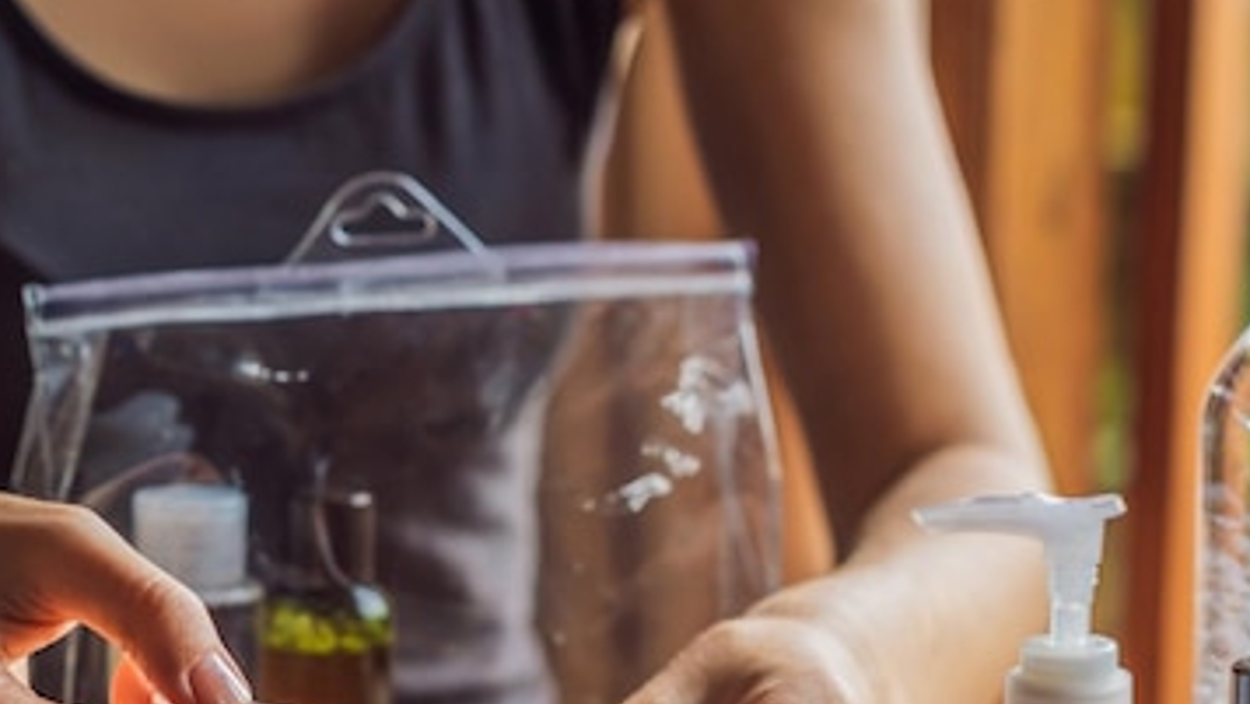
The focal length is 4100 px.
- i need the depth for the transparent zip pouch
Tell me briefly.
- Somewhere near 1092 millimetres.
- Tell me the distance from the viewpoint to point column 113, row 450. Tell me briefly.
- Estimated at 1011 millimetres.
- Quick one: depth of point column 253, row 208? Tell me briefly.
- About 1111 millimetres.
